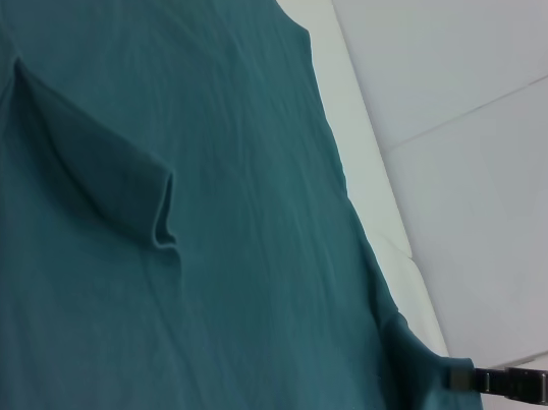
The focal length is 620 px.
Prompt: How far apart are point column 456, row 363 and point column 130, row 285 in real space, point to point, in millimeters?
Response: 373

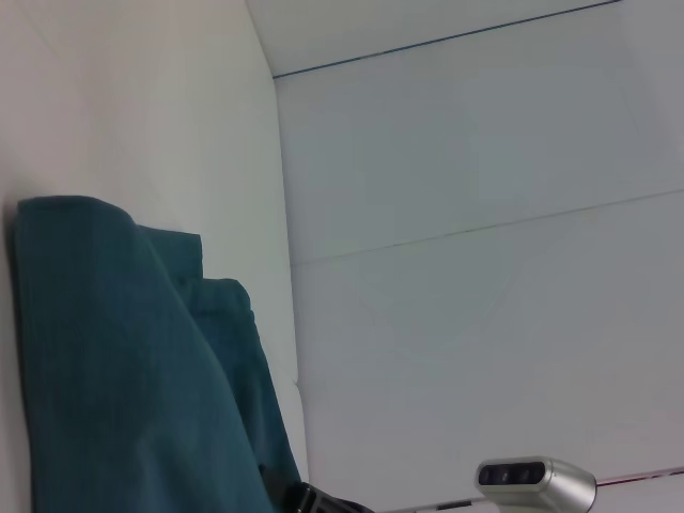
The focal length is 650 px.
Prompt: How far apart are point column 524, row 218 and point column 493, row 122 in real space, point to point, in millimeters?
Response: 184

